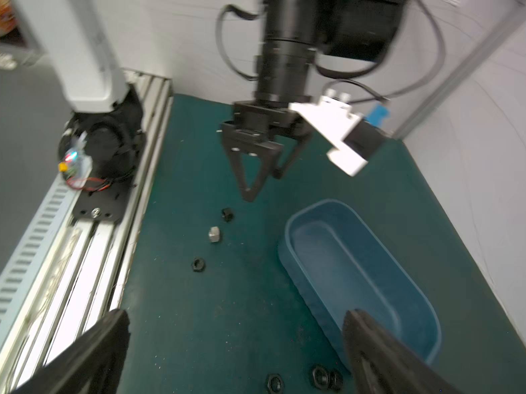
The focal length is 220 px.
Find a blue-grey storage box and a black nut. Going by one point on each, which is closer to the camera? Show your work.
Blue-grey storage box: pixel (346, 274), depth ≈ 42.5 cm
Black nut: pixel (199, 263), depth ≈ 36.9 cm
Comparison: 36.9 < 42.5
Closer to the camera: black nut
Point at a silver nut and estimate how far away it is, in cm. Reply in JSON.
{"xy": [215, 232], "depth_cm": 39.9}
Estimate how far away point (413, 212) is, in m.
0.579
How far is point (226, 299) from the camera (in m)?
0.348
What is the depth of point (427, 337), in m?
0.352
